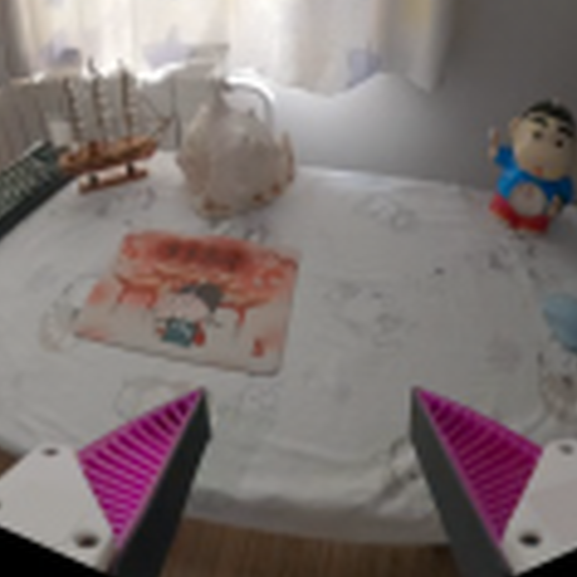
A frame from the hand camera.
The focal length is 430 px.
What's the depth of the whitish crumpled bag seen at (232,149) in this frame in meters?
0.58 m
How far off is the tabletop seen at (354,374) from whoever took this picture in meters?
0.47 m
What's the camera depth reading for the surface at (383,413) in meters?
0.43 m
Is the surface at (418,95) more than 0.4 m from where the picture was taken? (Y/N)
Y
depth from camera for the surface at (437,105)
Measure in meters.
0.84 m
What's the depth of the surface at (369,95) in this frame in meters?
0.86 m
